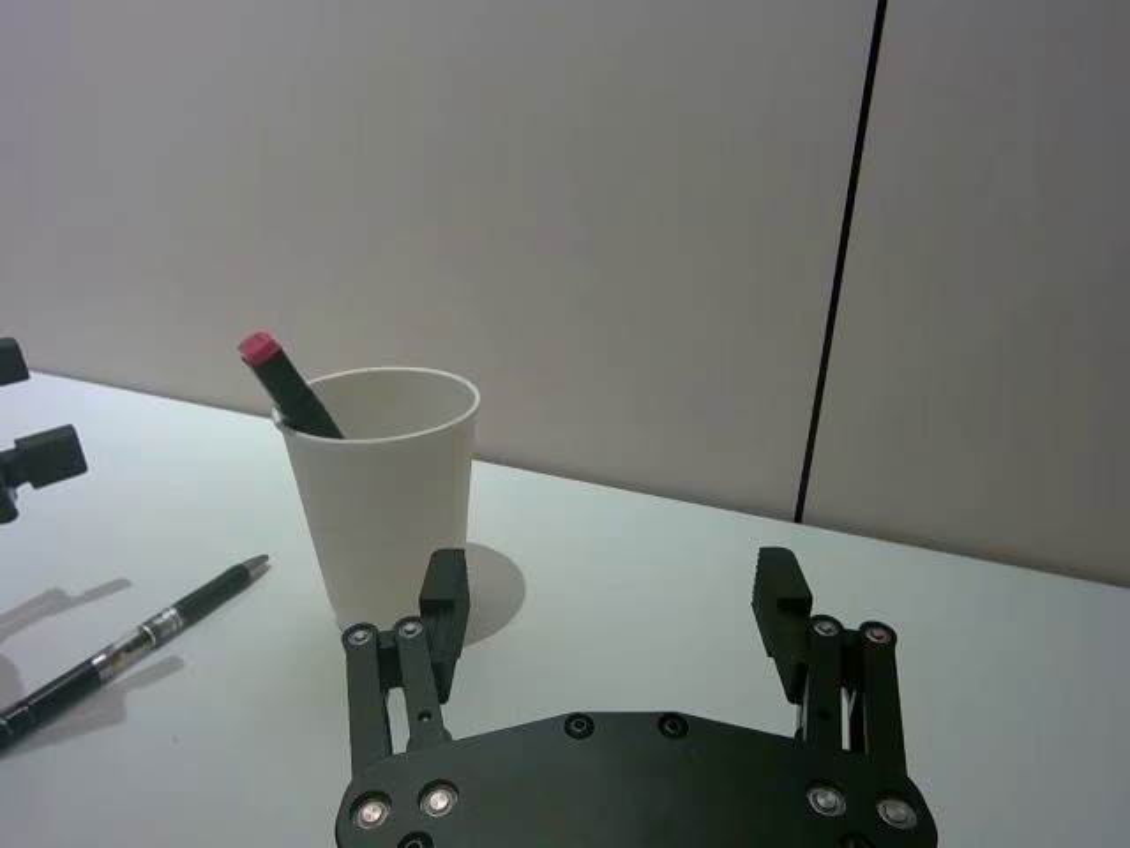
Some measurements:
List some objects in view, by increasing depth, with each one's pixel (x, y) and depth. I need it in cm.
black marker with red cap: [295, 401], 26.9 cm
black pen: [43, 698], 28.1 cm
white cup: [380, 499], 28.1 cm

